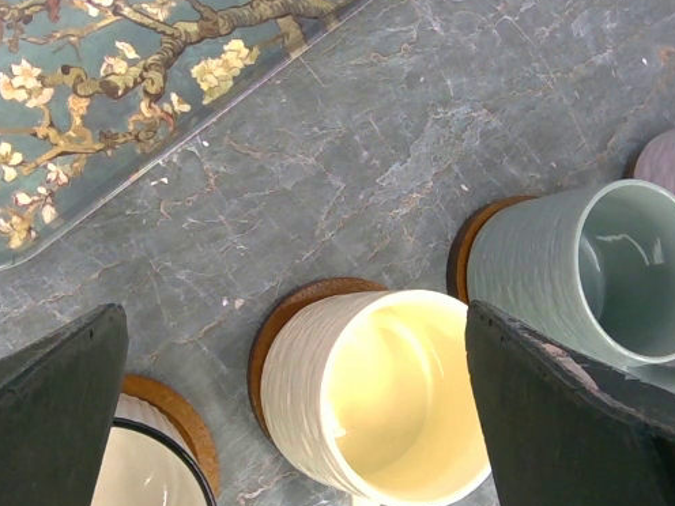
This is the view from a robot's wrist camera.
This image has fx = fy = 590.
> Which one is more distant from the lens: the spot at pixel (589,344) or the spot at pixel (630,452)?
The spot at pixel (589,344).
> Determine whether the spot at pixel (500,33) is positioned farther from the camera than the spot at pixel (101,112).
Yes.
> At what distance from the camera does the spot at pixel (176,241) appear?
Approximately 315mm.
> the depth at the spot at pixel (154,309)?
Approximately 307mm.
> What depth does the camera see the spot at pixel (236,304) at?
Approximately 322mm.
